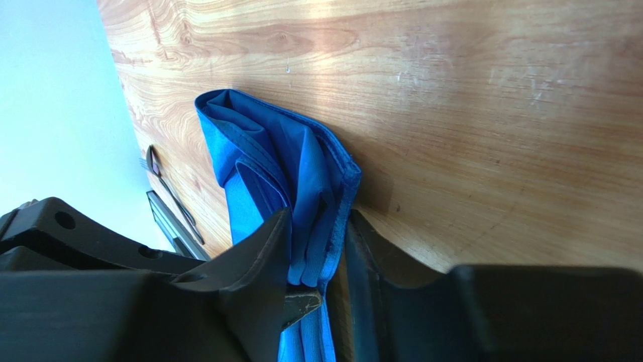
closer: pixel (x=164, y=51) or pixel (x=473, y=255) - Pixel (x=473, y=255)
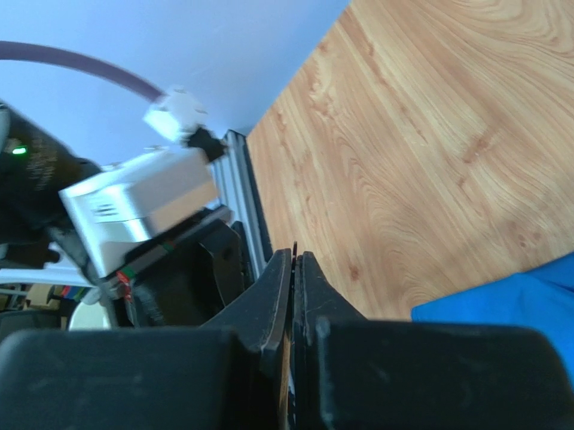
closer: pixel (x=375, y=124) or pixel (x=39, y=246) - Pixel (x=39, y=246)
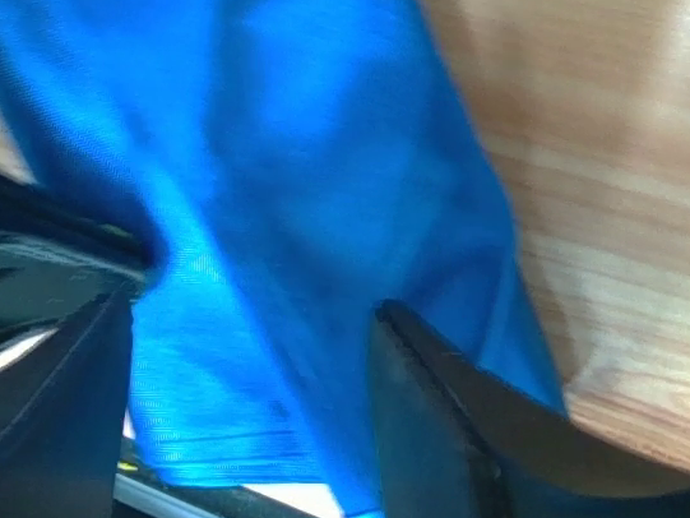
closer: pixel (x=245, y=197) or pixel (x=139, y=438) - Pixel (x=245, y=197)
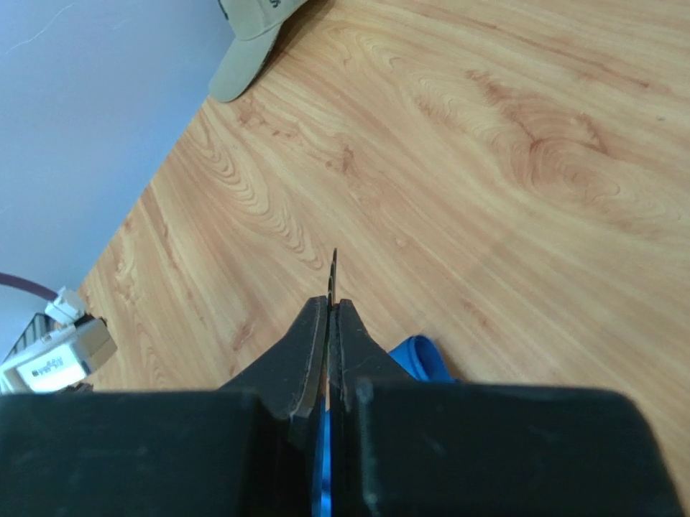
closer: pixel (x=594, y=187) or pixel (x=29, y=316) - Pixel (x=594, y=187)
